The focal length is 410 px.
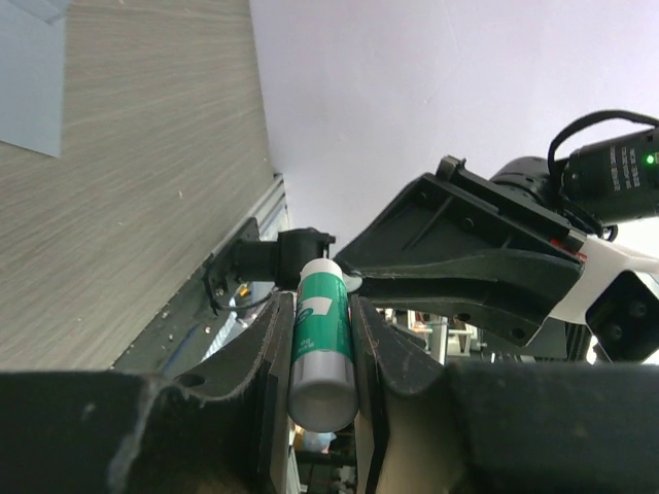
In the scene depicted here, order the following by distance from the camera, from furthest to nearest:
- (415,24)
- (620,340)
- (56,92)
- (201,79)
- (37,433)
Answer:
(415,24), (201,79), (56,92), (620,340), (37,433)

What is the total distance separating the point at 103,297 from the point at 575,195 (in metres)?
0.374

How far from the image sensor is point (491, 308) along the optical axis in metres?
0.225

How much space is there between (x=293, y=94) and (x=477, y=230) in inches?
25.32

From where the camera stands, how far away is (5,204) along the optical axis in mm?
258

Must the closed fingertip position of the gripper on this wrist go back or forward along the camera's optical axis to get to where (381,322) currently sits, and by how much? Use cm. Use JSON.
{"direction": "back", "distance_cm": 4.1}

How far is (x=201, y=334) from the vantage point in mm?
513

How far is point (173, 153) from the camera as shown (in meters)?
0.453

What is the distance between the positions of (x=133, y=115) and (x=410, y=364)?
1.302 feet

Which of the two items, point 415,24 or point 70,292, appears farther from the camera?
point 415,24

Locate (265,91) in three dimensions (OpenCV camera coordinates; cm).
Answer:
(-12.6, -30.6, 77.9)

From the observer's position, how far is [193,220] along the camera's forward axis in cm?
49.8

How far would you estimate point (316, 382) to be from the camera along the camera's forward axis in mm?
100

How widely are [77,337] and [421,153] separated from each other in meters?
0.666

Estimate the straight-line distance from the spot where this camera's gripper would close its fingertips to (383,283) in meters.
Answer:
0.072

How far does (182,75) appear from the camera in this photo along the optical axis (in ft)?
1.552

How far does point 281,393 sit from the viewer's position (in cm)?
9.8

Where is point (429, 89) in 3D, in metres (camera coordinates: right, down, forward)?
(0.183, -0.294, 0.739)

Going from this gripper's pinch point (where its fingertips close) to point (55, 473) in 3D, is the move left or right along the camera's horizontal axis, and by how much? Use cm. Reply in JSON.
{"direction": "left", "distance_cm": 1.6}

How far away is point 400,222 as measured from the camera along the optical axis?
0.731ft

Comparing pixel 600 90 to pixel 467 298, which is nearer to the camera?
pixel 467 298

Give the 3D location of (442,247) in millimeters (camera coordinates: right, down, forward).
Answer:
(58, -1, 211)

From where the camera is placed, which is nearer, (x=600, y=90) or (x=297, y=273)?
(x=297, y=273)

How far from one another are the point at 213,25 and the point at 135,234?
1.109ft

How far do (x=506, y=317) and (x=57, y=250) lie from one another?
1.027 ft

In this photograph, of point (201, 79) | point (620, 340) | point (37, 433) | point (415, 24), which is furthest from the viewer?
point (415, 24)

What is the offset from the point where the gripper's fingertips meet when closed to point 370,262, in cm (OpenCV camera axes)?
(2.3, -1.1, 5.0)
